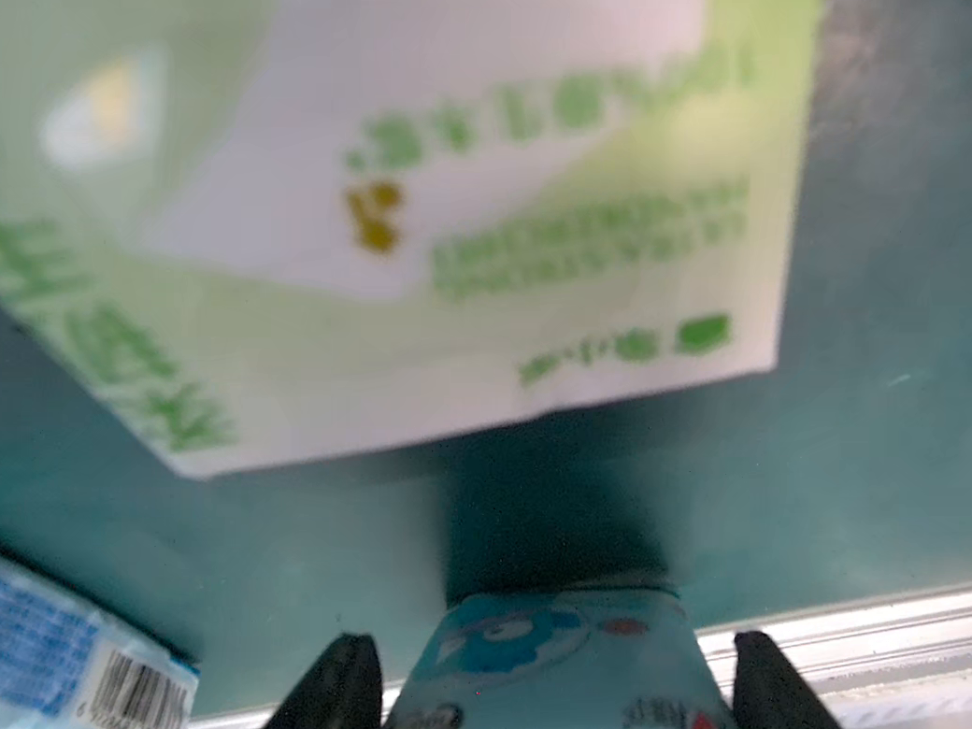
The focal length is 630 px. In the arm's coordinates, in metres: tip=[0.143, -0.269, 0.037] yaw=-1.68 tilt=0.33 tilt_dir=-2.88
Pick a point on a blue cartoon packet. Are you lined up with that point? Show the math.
Blue cartoon packet: pixel (561, 693)
Going straight down, the gripper lands at: (560, 636)
Gap right in the picture ≈ 0.000 m
Gap up in the picture ≈ -0.006 m
Picture right, in the arm's axes = (cos(yaw), sin(yaw)) = (cos(-1.68), sin(-1.68)) = (-0.109, -0.994)
Picture up, in the arm's axes = (-sin(yaw), cos(yaw)) = (0.994, -0.109)
Move = gap right × picture right + gap up × picture up = 0.000 × (-0.109, -0.994) + (-0.006) × (0.994, -0.109) = (-0.006, 0.001) m
New position = tip + move = (0.143, -0.269) + (-0.006, 0.001) = (0.137, -0.268) m
Distance to move = √((-0.006)² + 0.001²) = 0.006 m
Lined up (within 0.02 m)? 0.006 < 0.02, so yes
